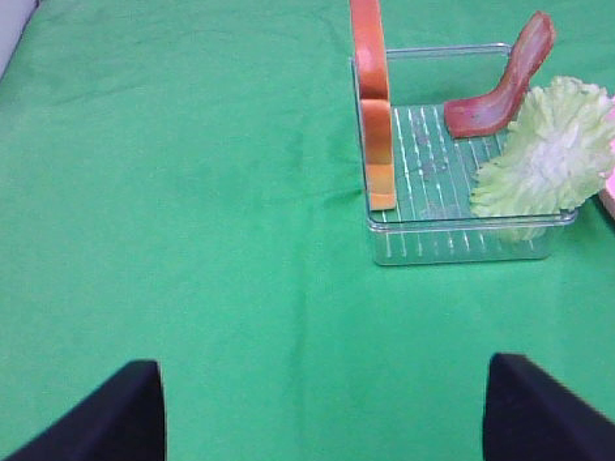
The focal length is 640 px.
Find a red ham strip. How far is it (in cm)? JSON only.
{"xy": [502, 85], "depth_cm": 53.0}
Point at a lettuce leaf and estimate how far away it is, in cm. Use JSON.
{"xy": [554, 152], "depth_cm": 44.0}
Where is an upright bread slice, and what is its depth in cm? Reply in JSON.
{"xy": [371, 92], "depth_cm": 40.3}
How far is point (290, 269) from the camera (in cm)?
44.6
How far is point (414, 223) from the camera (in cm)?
40.5
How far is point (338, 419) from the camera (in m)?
0.375
